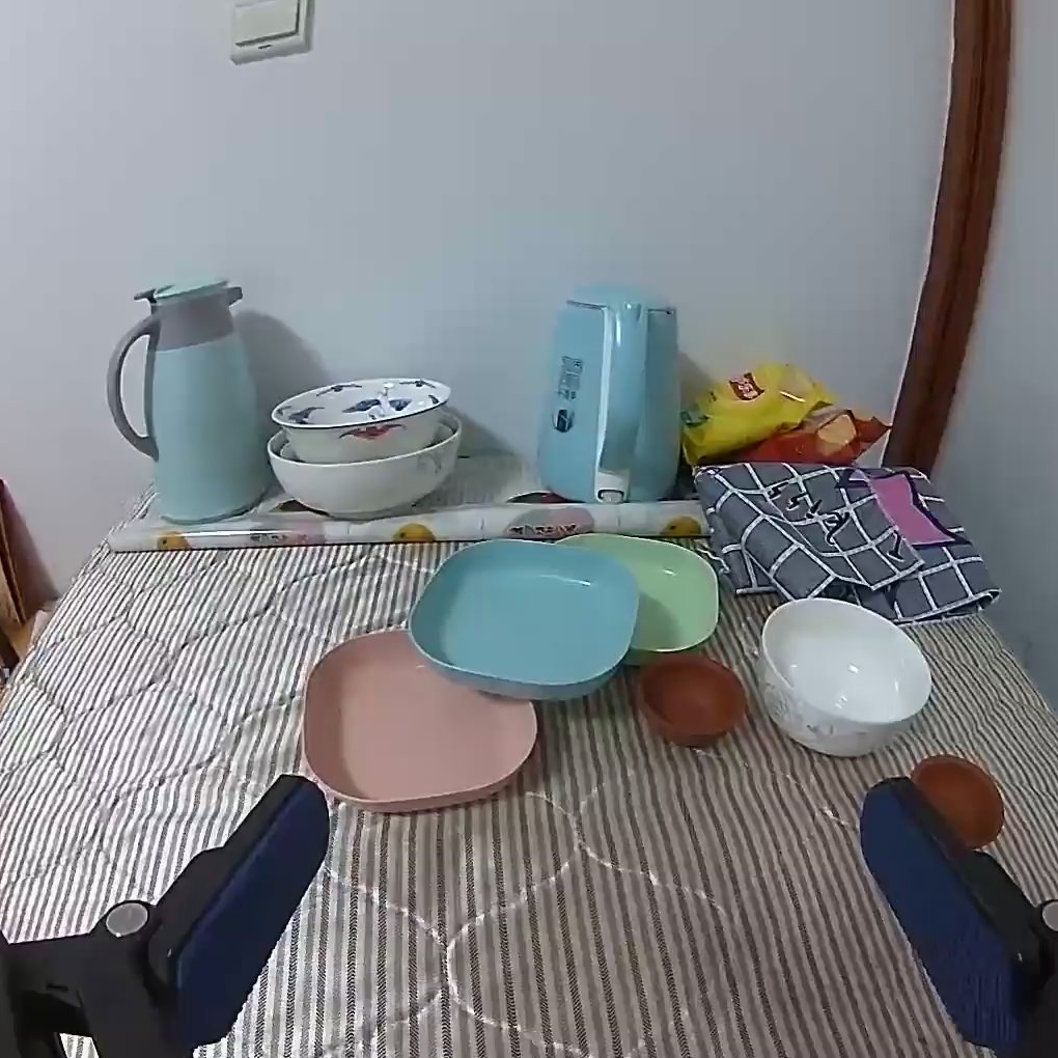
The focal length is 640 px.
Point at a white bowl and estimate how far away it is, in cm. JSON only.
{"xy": [845, 681], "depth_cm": 43.4}
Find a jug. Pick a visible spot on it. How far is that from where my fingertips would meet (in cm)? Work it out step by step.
Where the fingertips would meet: pixel (595, 768), depth ≈ 13.1 cm
Jug: pixel (609, 433), depth ≈ 52.8 cm
Ahead = object depth − fingertip depth = 52.8 − 13.1 = 39.7 cm
Right of the fingertips ≈ 1.1 cm
Down from the fingertips ≈ -17.8 cm
Total distance = √(ahead² + right² + down²) = √(39.7² + 1.1² + (-17.8)²) = 43.5 cm
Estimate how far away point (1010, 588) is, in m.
0.645
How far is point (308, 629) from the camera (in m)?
0.463
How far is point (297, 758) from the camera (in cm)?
36.6
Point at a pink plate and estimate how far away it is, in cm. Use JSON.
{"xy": [396, 738], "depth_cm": 38.4}
